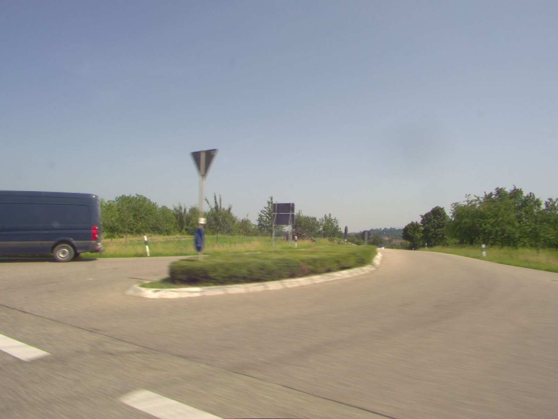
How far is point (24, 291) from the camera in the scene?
666cm

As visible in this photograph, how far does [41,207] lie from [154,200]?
2479 inches

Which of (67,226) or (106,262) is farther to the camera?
(67,226)

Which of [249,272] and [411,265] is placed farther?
[411,265]

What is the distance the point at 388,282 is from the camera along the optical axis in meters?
9.40

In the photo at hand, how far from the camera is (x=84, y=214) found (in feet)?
42.7

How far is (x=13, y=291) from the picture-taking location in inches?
261

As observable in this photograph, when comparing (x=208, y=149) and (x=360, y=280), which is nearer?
(x=208, y=149)

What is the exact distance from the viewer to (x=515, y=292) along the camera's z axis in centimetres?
828

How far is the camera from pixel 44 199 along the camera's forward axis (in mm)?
12587

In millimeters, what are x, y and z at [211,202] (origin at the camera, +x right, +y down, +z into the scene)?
(-6712, -642, 33490)

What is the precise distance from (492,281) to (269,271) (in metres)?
6.81

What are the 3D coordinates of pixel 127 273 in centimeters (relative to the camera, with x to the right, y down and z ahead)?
(-434, 175, 959)

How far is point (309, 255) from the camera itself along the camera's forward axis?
391 inches

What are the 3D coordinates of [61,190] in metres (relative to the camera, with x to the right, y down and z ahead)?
(-8.38, -0.69, 12.84)

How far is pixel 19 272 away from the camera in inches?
354

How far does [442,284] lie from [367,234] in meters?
10.8

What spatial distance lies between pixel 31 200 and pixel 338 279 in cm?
1146

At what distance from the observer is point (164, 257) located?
14.3 m

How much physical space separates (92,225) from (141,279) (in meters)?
6.42

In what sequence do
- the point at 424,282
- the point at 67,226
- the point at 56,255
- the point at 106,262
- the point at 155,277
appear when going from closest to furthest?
1. the point at 155,277
2. the point at 424,282
3. the point at 106,262
4. the point at 67,226
5. the point at 56,255

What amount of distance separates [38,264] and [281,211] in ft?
65.2

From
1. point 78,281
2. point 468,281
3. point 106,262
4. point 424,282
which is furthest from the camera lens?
point 106,262
